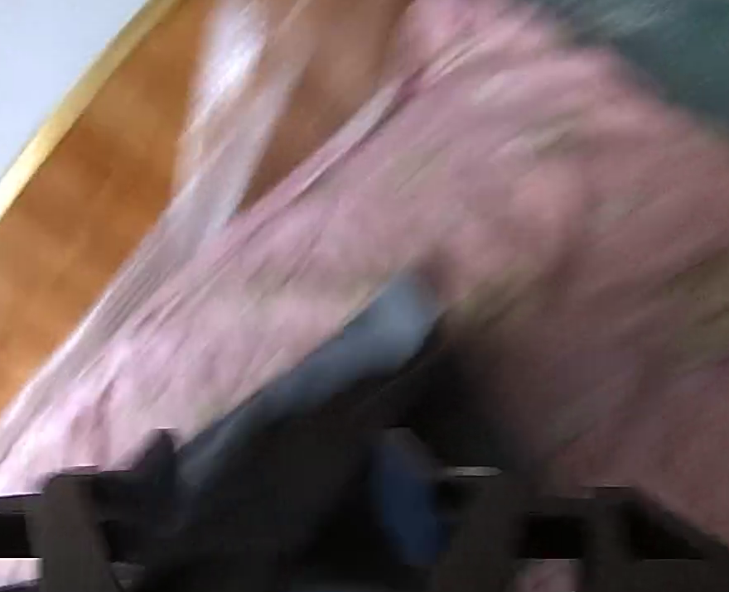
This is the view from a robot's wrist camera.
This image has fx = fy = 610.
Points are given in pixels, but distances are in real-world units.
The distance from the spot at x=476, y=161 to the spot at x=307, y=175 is 0.190 meters.
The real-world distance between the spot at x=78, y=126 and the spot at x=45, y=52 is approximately 0.082 meters.
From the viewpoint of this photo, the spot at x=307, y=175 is 0.544 meters away.
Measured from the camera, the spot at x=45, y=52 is 0.498 meters away.
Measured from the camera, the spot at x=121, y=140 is 0.564 meters away.
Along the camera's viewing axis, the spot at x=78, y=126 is 0.543 meters out.
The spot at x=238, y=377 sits 0.450 meters from the camera.
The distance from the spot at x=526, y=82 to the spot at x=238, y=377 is 0.298 meters.
